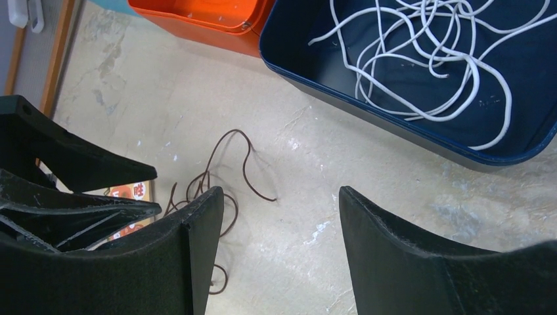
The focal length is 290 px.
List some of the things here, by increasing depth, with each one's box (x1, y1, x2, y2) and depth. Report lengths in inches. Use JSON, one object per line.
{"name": "dark blue bin", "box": [260, 0, 557, 171], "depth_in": 7.0}
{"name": "white cable", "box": [308, 0, 557, 150], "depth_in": 8.1}
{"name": "orange plastic bin", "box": [128, 0, 275, 57], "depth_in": 8.8}

